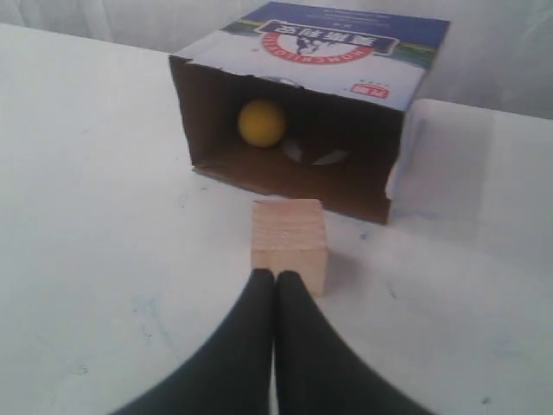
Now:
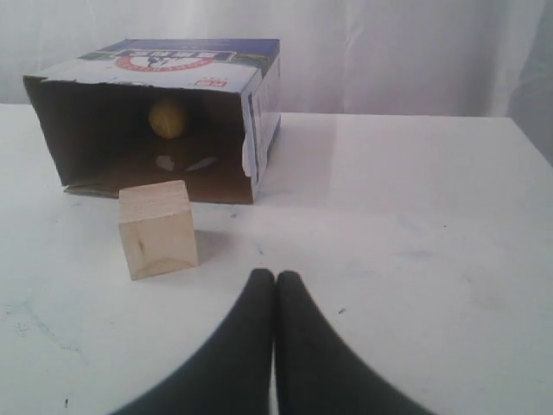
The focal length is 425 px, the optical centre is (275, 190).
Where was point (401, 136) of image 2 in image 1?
out of view
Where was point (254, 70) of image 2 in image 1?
[420, 73]
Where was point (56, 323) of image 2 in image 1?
[181, 334]
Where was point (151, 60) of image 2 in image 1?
[300, 43]
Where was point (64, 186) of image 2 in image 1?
[193, 165]
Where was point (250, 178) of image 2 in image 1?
[390, 201]
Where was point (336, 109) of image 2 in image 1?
[491, 100]
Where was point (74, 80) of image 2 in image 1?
[220, 68]
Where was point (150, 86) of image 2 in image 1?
[301, 87]
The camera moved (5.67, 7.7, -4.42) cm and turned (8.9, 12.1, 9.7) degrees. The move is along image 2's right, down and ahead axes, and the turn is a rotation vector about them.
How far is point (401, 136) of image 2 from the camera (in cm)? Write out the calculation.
In image 1: out of view, so can't triangulate
Depth by eye ≈ 63.4 cm
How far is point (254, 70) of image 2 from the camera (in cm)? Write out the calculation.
In image 1: (420, 73)
Lens distortion: small
Without the rotation = (420, 73) rotated by (-8.9, -12.1, -9.7) degrees = (308, 131)
Parallax in y = 131 - 70 = 61 px
Pixels from centre = 131 - 190 = -59 px
Depth = (focal length × move down - pixels from centre × move ahead) / parallax = (425 × 7.7 - (-59) × (-4.42)) / 61 = (3272.5 - 260.78) / 61 = 3011.72 / 61 = 49.4 cm
